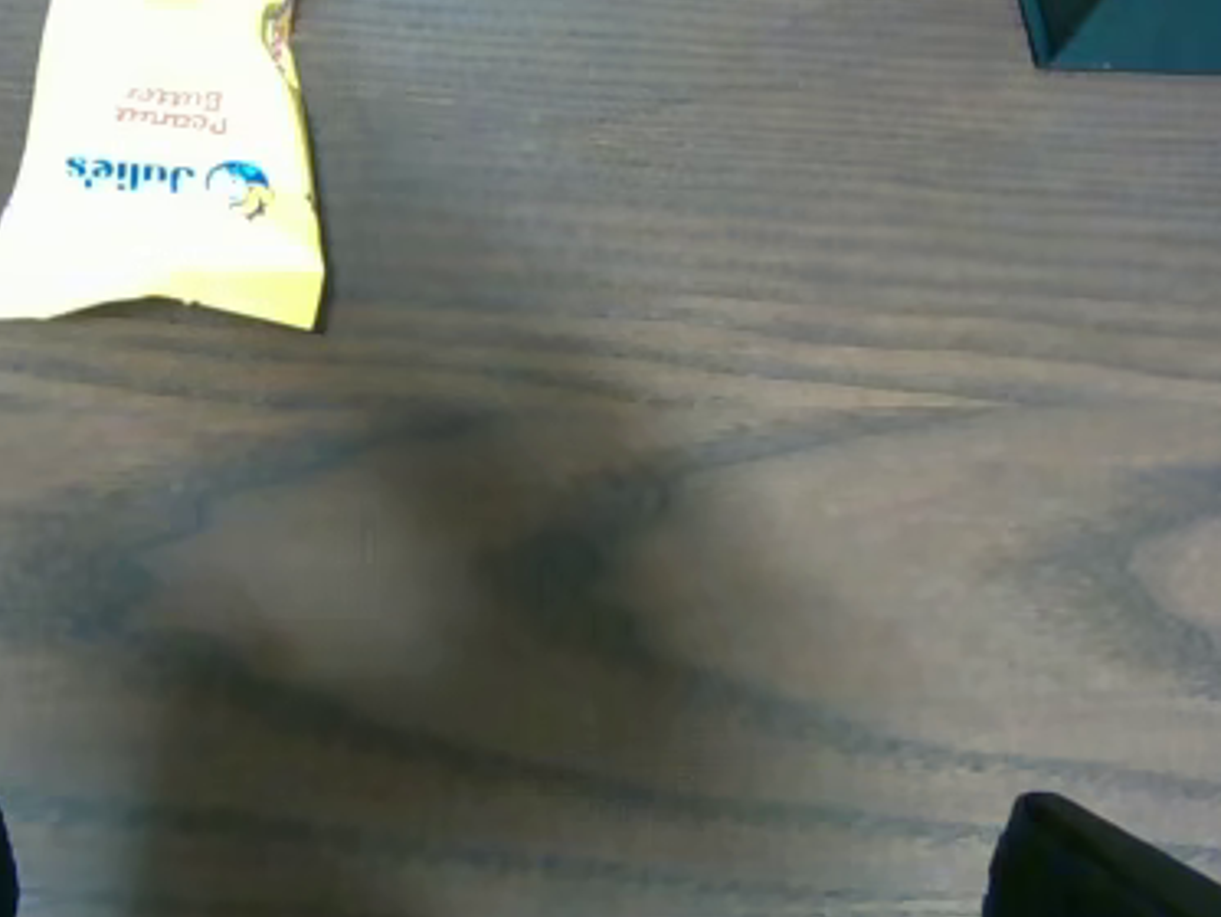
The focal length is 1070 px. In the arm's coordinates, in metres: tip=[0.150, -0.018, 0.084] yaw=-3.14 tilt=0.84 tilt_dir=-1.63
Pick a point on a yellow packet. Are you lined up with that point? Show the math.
Yellow packet: pixel (162, 207)
Going straight down, the gripper lands at: (444, 870)
Gap right in the image ≈ -0.059 m
Gap up in the image ≈ 0.120 m
Image right, in the arm's axes = (cos(yaw), sin(yaw)) = (cos(-3.14), sin(-3.14)) = (-1.000, -0.002)
Image up, in the arm's axes = (-sin(yaw), cos(yaw)) = (0.002, -1.000)
Move = gap right * image right + gap up * image up = -0.059 * (-1.000, -0.002) + 0.120 * (0.002, -1.000) = (0.059, -0.120) m
New position = tip + move = (0.150, -0.018) + (0.059, -0.120) = (0.209, -0.138) m
Length of the move = sqrt(0.059^2 + (-0.120)^2) = 0.134 m
Lined up (within 0.02 m)? 0.134 >= 0.02, so no
